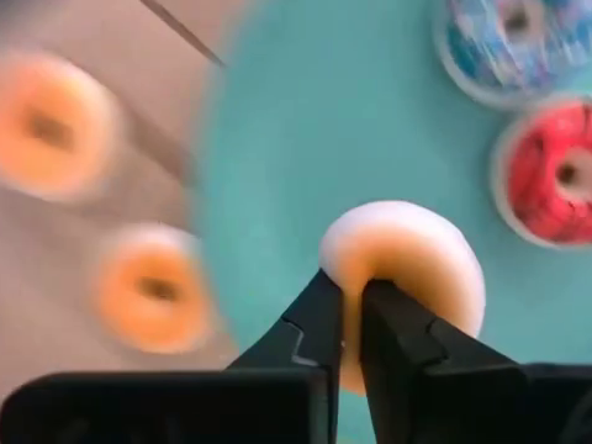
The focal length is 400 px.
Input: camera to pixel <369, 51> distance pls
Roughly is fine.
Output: Approximately 0.14 m.
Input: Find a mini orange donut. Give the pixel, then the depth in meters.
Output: <411, 278>, 0.09 m
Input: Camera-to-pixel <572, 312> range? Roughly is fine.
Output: Its depth is about 0.15 m.
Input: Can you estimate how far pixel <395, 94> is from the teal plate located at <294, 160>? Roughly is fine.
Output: About 0.04 m.
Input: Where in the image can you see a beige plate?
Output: I don't see a beige plate.
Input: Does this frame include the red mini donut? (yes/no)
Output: Yes.
